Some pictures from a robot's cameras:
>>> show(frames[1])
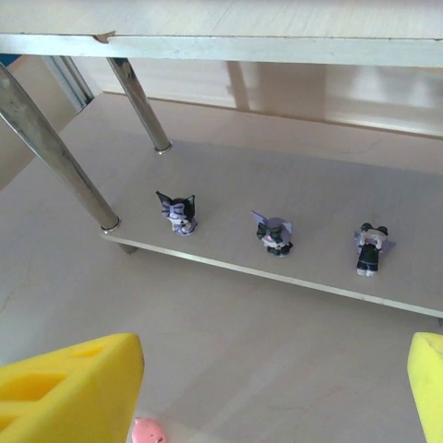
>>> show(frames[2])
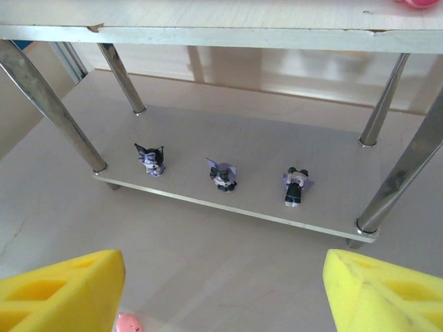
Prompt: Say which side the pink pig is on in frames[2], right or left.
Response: left

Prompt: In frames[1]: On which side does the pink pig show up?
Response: left

